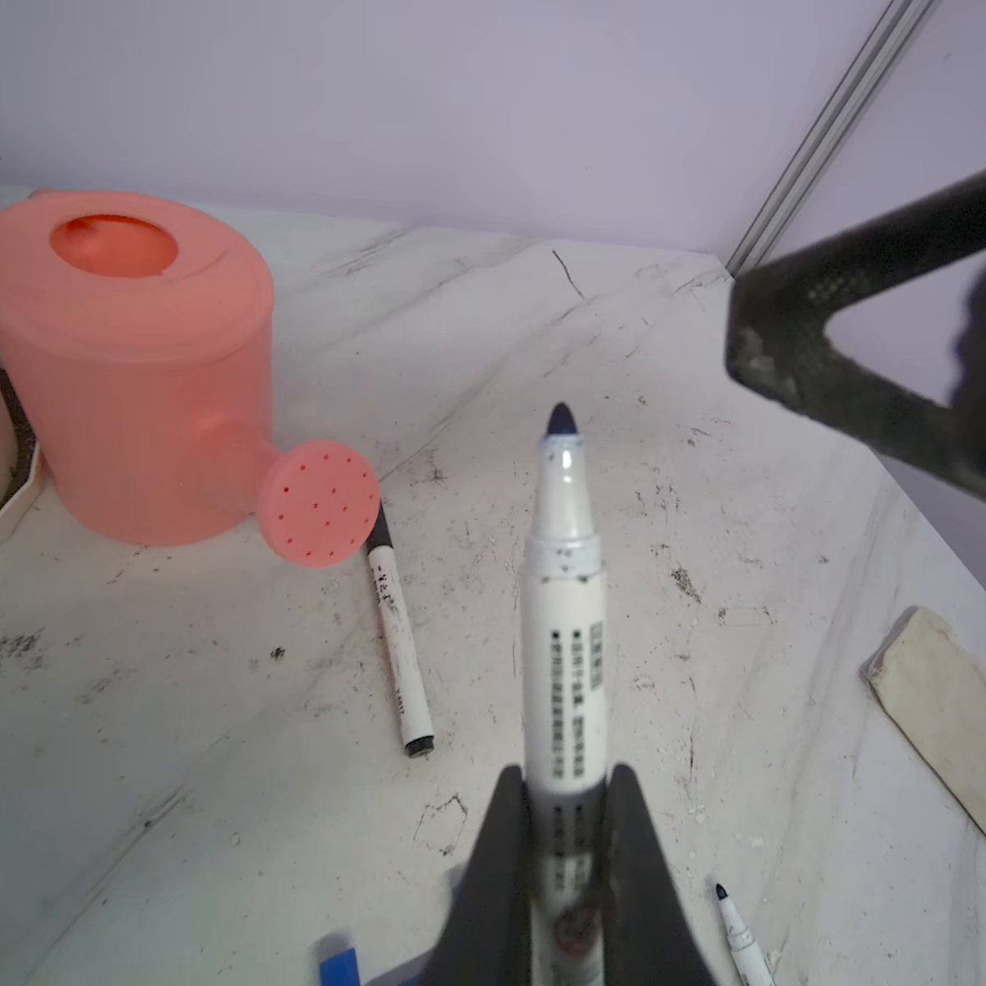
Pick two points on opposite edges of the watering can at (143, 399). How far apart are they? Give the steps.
True size ~ 10.2 cm
Edges: (43, 452), (271, 333)
Apparent size = sqrt((271 - 43)**2 + (452 - 333)**2) = 257 px
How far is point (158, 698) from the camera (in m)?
0.24
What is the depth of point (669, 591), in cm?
38.6
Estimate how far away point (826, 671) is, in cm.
40.2
